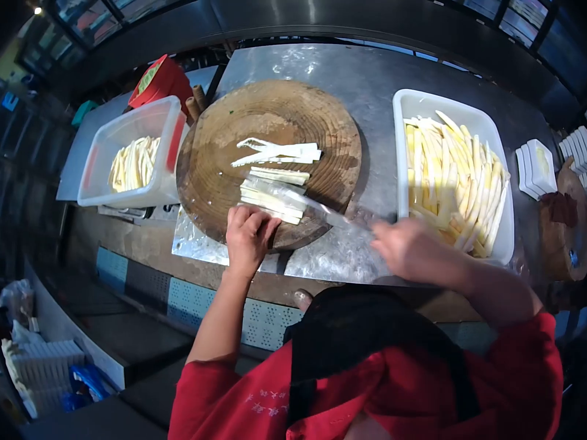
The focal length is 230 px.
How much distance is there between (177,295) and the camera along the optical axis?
4.105 feet

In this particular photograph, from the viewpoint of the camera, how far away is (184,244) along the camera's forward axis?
0.541 meters

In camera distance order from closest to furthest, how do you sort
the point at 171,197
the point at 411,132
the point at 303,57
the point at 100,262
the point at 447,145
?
the point at 447,145, the point at 411,132, the point at 171,197, the point at 303,57, the point at 100,262

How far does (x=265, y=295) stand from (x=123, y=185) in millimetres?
950

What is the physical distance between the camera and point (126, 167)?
1.707 feet

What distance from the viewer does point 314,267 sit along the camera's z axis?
49.3 cm

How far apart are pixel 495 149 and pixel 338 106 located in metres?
0.407

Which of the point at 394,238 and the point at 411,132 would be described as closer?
the point at 394,238

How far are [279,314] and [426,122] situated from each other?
114.3 centimetres

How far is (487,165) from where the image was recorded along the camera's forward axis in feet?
1.098

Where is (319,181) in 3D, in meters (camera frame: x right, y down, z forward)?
(0.049, -0.073, 0.417)

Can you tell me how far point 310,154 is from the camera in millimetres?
418

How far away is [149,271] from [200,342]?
1.355m

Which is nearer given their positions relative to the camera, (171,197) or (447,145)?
(447,145)

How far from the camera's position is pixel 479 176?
1.139 ft

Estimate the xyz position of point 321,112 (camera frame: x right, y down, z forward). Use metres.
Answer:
(0.061, -0.233, 0.448)

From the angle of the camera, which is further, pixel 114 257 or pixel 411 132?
pixel 114 257

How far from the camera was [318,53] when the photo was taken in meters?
0.615

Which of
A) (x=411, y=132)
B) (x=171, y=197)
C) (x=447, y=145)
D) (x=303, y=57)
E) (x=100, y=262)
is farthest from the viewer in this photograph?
(x=100, y=262)

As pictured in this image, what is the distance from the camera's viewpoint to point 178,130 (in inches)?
16.82

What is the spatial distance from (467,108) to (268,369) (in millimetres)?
683

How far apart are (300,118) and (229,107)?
18.0 centimetres

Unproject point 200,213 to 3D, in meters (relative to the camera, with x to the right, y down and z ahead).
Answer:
(-0.190, -0.014, 0.433)
